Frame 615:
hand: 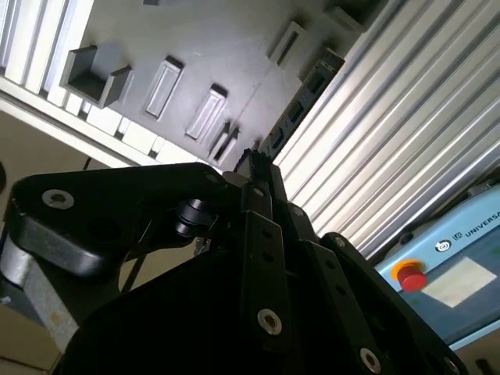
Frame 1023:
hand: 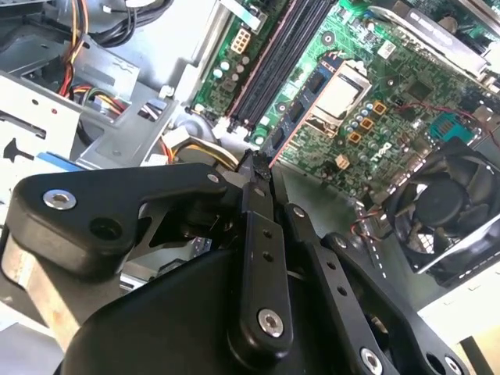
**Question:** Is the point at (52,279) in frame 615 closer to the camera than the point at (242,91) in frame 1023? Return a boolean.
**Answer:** true

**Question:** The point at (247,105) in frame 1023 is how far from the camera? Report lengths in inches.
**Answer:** 12.1 inches

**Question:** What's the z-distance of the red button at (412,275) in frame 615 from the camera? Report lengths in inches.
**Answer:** 13.3 inches

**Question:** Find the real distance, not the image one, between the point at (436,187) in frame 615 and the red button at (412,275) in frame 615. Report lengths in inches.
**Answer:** 4.1 inches

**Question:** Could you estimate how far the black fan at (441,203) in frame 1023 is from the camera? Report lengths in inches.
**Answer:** 10.0 inches

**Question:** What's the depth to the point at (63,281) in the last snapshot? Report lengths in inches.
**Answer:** 2.5 inches

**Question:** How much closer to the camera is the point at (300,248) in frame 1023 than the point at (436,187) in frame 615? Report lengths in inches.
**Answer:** 9.9 inches

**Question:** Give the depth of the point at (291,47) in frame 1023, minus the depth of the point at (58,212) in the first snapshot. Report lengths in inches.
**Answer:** 8.2 inches

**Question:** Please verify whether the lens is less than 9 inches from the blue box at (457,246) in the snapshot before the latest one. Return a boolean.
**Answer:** false

